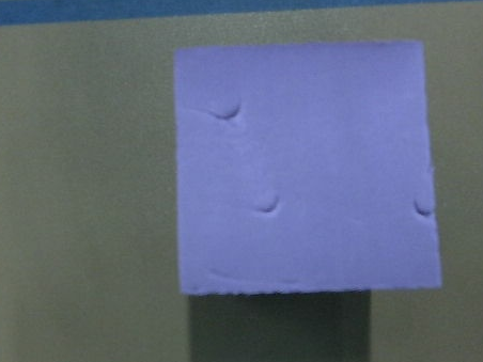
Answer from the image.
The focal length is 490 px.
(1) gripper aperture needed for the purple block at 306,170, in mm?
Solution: approximately 60 millimetres
